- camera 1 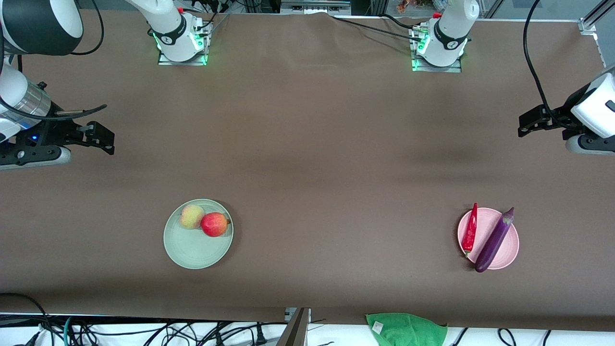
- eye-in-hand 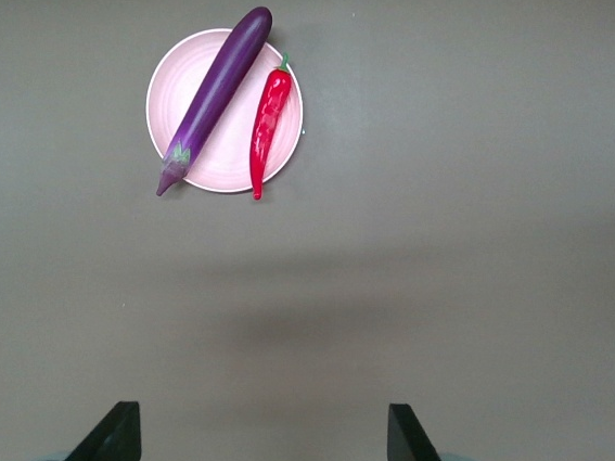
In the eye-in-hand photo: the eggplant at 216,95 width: 3.7 centimeters
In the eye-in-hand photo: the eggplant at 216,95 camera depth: 50.1 centimeters
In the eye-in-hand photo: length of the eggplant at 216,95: 24.9 centimeters
